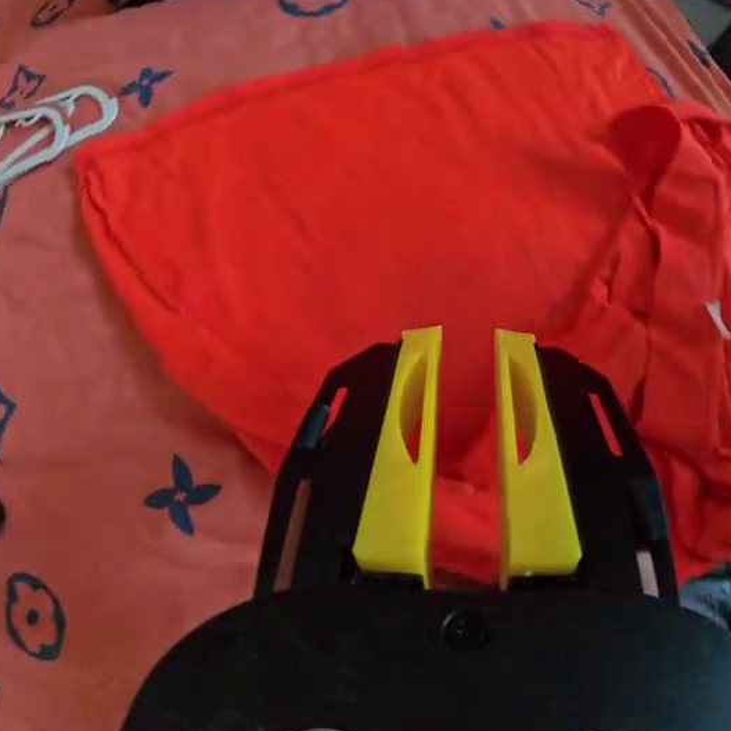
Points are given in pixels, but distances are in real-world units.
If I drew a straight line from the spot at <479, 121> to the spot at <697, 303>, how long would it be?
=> approximately 192 mm
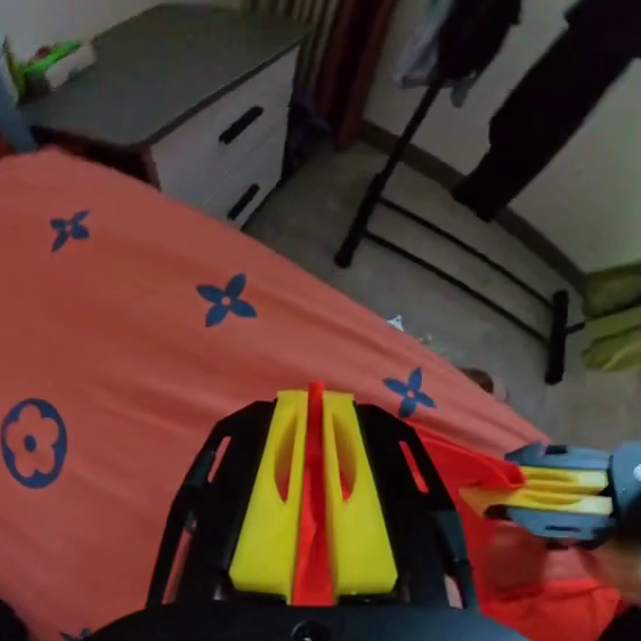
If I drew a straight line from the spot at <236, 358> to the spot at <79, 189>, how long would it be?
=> approximately 237 mm
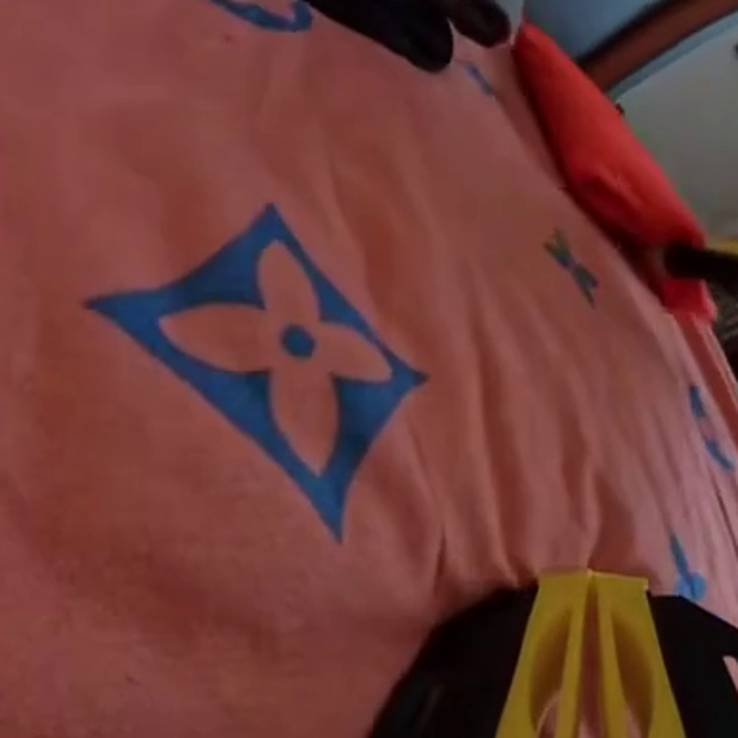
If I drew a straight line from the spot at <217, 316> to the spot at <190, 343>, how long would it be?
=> approximately 8 mm
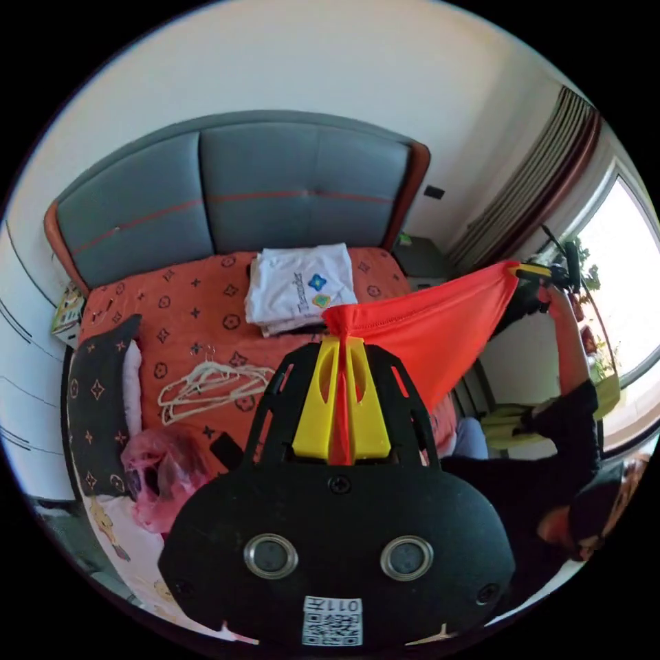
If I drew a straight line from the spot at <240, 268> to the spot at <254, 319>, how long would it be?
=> approximately 323 mm
